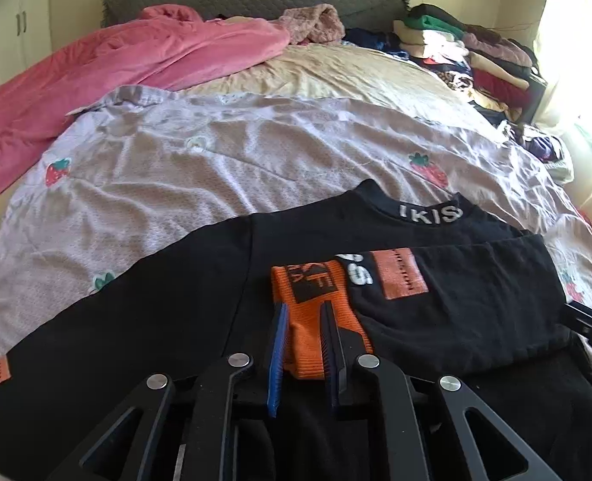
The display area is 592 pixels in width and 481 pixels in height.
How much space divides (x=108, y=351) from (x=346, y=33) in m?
1.84

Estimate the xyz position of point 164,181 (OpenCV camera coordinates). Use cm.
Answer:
(-14.5, -6.5, 26.2)

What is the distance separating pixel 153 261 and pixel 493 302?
12.06 inches

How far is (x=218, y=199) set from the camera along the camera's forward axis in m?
0.25

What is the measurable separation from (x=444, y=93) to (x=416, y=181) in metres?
0.76

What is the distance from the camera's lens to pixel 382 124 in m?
0.41

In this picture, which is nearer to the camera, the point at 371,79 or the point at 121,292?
the point at 121,292

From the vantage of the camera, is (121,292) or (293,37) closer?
(121,292)

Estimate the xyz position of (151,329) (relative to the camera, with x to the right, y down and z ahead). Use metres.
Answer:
(-0.099, 0.060, 0.156)

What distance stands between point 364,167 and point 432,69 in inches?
55.20

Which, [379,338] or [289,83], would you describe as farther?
[289,83]

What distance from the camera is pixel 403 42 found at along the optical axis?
1.26 metres

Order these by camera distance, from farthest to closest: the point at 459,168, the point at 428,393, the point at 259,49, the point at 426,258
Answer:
the point at 259,49 → the point at 459,168 → the point at 426,258 → the point at 428,393

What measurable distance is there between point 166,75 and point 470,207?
0.69 metres

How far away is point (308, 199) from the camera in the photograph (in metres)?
0.27

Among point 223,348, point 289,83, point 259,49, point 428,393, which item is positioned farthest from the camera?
point 259,49

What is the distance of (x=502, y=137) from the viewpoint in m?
0.59

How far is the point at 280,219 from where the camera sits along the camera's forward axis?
0.762 ft

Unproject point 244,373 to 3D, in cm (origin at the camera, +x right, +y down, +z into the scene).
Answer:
(-1.6, 4.0, 7.1)

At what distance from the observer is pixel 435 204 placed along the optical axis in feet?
0.88

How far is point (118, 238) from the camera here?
212 millimetres

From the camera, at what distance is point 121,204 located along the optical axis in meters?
0.24

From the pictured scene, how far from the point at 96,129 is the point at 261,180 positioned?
403 millimetres
